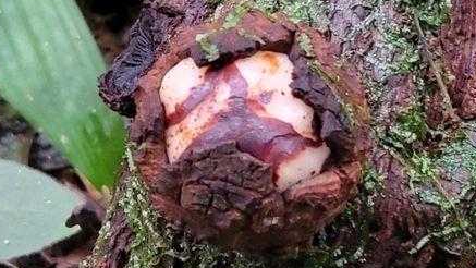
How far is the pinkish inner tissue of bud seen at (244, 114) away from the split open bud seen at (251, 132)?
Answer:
7 millimeters.
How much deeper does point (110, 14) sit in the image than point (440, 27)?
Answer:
374 millimeters.
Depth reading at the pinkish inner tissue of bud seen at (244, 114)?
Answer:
387 millimeters.
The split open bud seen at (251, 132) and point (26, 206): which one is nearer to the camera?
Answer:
The split open bud seen at (251, 132).
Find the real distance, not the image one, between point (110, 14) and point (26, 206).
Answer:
397 millimeters.
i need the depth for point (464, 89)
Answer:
461 millimeters.
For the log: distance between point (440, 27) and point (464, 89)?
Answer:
26 millimeters.
